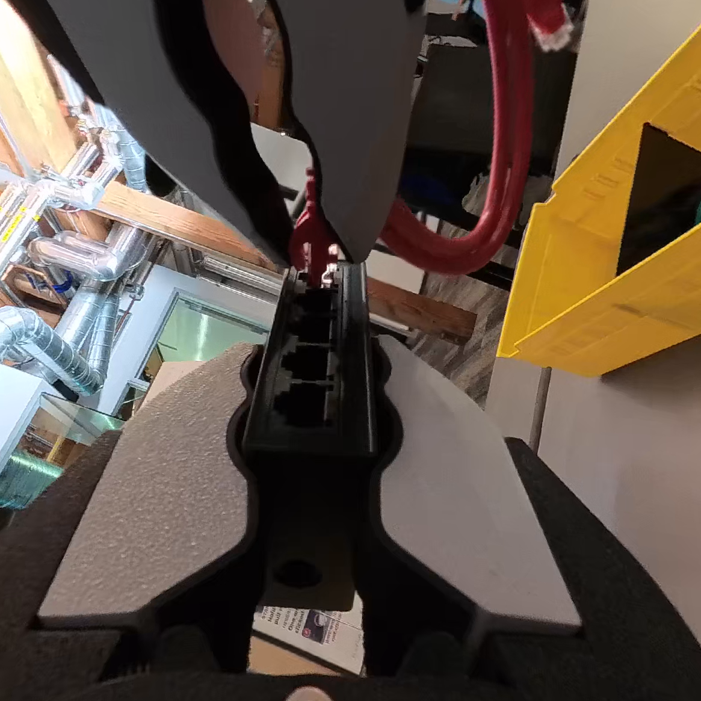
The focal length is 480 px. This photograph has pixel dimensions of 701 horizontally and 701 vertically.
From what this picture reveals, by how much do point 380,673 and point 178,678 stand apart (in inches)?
1.90

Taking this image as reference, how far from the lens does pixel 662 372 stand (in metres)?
0.45

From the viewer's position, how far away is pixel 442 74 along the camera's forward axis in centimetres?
154.6

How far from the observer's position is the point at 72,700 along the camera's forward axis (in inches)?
1.82

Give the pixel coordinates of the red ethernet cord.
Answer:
(497,151)

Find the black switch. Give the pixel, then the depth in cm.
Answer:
[310, 363], 10.9 cm

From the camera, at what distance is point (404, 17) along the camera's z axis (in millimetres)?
86

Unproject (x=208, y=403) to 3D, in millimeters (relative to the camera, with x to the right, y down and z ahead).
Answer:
(-30, 12, 98)

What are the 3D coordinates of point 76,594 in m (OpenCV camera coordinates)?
(-0.037, 0.033, 0.060)

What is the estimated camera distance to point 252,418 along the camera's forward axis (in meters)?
0.09

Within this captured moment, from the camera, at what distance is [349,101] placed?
96mm

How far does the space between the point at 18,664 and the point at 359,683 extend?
0.04 meters

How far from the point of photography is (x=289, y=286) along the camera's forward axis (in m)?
0.13

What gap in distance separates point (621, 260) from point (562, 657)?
42.3 centimetres

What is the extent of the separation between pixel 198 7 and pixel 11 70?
314.3 cm

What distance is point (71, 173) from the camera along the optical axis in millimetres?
3054
